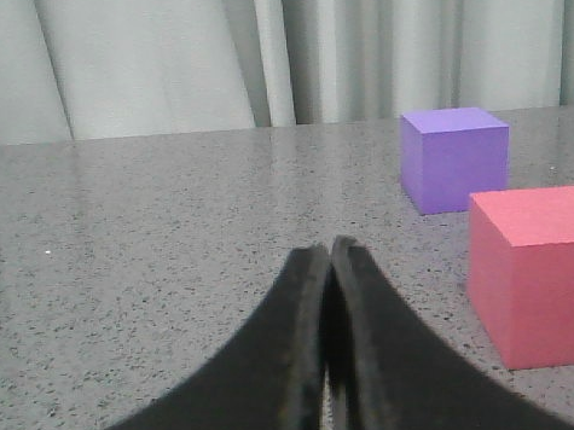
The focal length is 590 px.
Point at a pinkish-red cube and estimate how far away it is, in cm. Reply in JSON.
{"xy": [561, 266], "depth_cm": 24.0}
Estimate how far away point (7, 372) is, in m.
0.271
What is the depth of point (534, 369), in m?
0.254
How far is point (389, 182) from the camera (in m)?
0.474
